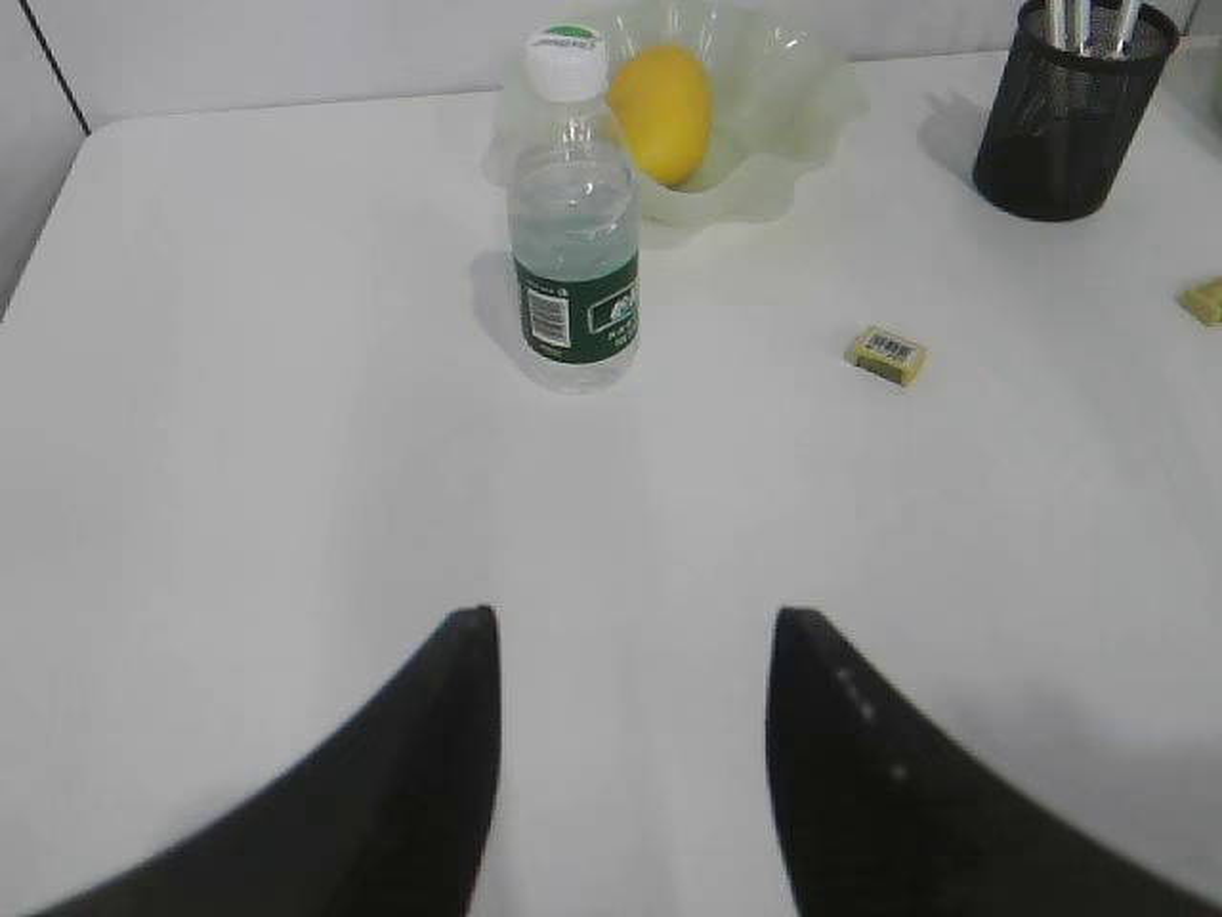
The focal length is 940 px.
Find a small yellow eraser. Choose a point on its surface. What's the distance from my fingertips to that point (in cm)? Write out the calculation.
Where the fingertips would meet: pixel (633, 701), depth: about 12.0 cm
Small yellow eraser: pixel (881, 352), depth: about 47.6 cm
Ahead = object depth - fingertip depth = 47.6 - 12.0 = 35.6 cm
Right of the fingertips: about 13.3 cm
Down from the fingertips: about -7.2 cm
Straight-line distance = sqrt(ahead^2 + right^2 + down^2) = sqrt(35.6^2 + 13.3^2 + (-7.2)^2) = 38.7 cm
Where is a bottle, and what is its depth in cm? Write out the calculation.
Location: (575, 195)
Opposite edges: (508, 209), (638, 209)
Apparent span = 638 - 508 = 130 px
True span: about 5.7 cm
Distance from the camera = focal length * true span / apparent span = 940 * 5.7 / 130 = 41.2 cm
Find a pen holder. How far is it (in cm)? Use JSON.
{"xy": [1066, 109], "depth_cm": 50.5}
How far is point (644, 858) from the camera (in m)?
0.331
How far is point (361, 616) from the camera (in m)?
0.395
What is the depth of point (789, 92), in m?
0.603
